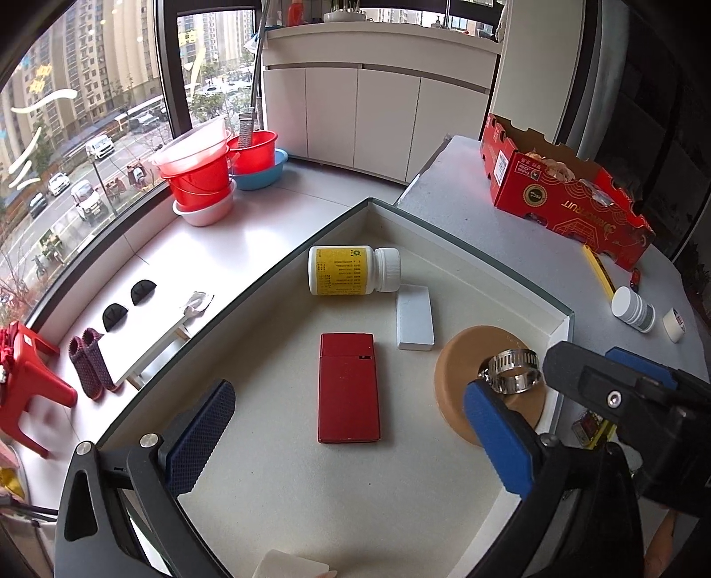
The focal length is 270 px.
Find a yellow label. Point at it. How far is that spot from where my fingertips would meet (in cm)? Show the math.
Where the fingertips would meet: pixel (348, 374), depth ≈ 13.1 cm
Yellow label: pixel (341, 270), depth ≈ 17.8 cm
Ahead = object depth - fingertip depth = 17.8 - 13.1 = 4.7 cm
Right of the fingertips ≈ -0.4 cm
Down from the fingertips ≈ -5.7 cm
Total distance = √(ahead² + right² + down²) = √(4.7² + (-0.4)² + (-5.7)²) = 7.4 cm
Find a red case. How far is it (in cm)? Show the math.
Location: (349, 414)
Edges: (318, 388), (377, 388)
Apparent size = 377 - 318 = 59 px
Real size ≈ 3.3 cm
Distance = focal length × real size / apparent size = 270 × 3.3 / 59 = 15.1 cm
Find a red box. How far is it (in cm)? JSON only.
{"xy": [512, 173], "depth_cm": 26.6}
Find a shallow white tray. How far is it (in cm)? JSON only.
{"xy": [418, 502], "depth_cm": 12.1}
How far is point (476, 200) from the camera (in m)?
0.318
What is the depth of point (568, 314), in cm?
16.8
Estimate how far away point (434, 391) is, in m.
0.163
